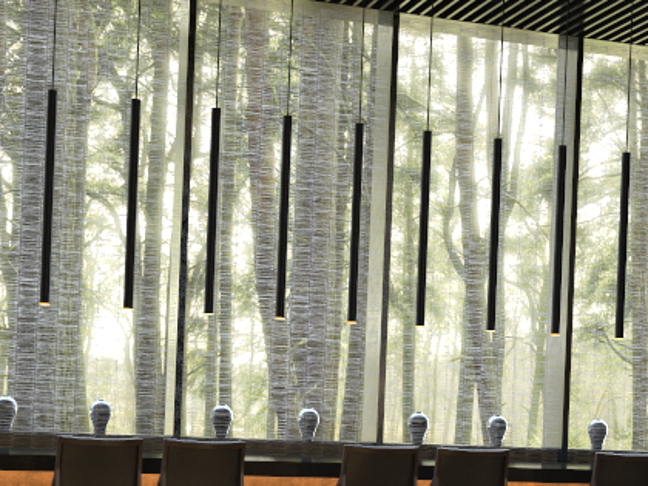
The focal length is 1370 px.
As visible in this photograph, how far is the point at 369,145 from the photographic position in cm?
1015

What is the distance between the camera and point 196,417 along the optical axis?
22607 mm

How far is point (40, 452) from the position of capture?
7.98m

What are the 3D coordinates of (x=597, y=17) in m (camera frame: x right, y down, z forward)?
(2.00, -1.63, 10.23)

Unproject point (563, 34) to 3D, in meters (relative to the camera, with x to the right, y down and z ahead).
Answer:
(1.82, -1.56, 10.61)

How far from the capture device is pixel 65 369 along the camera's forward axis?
22078 millimetres

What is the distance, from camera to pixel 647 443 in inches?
984

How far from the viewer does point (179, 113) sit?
9767 millimetres

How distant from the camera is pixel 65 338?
72.6ft

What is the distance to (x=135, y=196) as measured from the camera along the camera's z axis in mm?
8349

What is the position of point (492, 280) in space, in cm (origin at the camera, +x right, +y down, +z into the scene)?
(111, 25, 898)

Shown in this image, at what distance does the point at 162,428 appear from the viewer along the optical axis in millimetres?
9487
